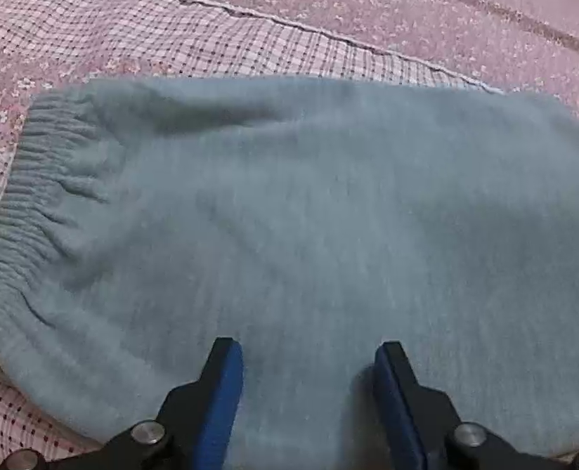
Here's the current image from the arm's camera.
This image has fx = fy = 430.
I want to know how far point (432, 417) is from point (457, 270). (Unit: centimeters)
~8.3 cm
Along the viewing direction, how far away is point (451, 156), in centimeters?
Roughly 18.7 cm.
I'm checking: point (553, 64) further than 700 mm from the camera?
no
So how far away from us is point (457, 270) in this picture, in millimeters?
Roughly 157 mm.
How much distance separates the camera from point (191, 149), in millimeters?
Roughly 184 mm.
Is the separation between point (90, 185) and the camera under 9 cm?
no
